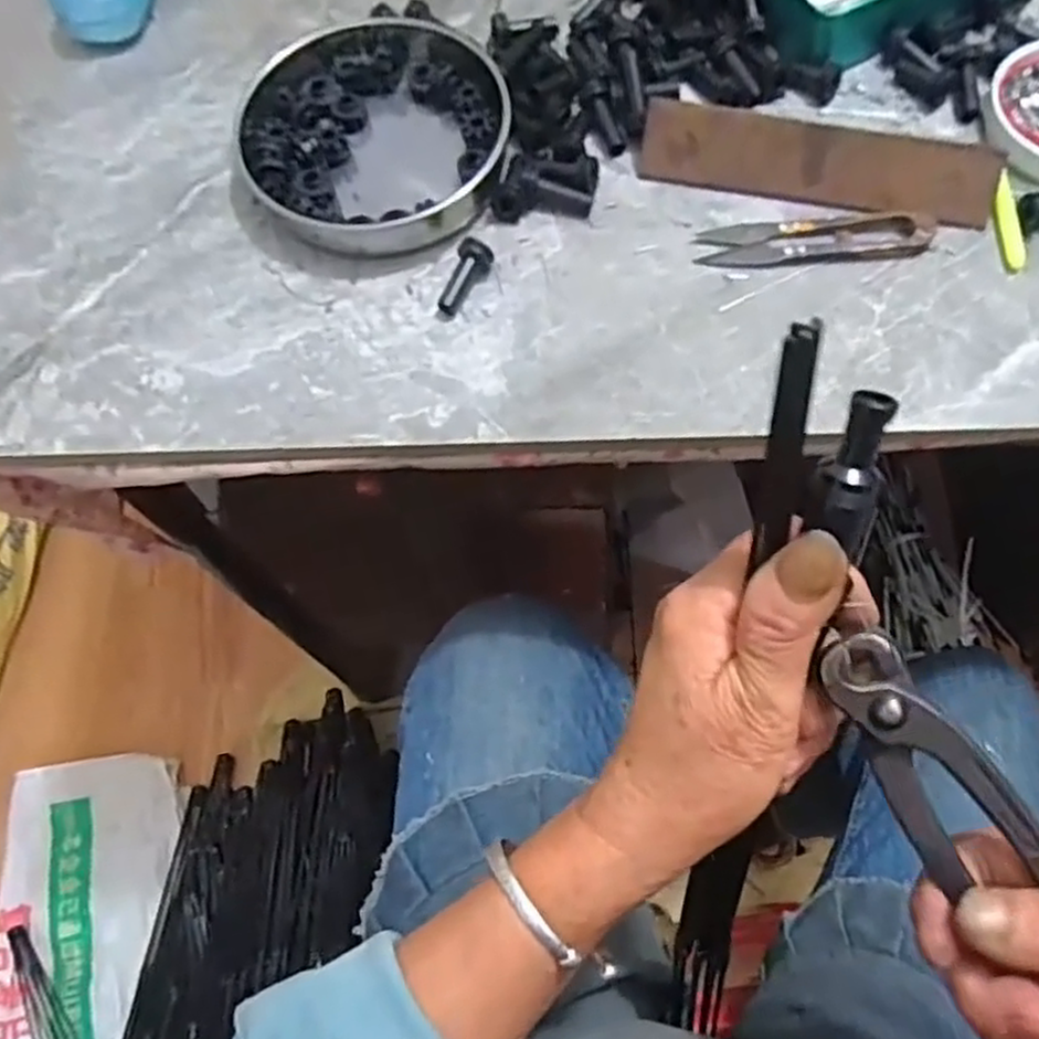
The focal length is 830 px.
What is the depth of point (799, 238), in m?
0.414
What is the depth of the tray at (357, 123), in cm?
43.8
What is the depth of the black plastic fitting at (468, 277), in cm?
41.2
